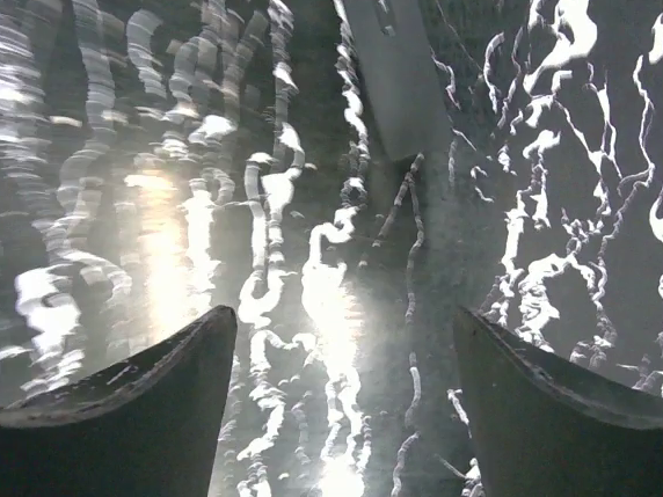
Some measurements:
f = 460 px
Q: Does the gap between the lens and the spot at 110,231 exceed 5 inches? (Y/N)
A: Y.
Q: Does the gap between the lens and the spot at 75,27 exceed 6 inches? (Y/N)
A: Y.
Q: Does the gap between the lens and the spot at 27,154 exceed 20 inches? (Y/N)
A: N.
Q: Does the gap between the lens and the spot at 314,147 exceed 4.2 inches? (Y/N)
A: Y.
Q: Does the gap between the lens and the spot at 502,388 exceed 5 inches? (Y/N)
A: N.
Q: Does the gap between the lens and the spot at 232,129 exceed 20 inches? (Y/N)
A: N.
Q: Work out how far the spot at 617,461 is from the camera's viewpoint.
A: 2.3 inches.
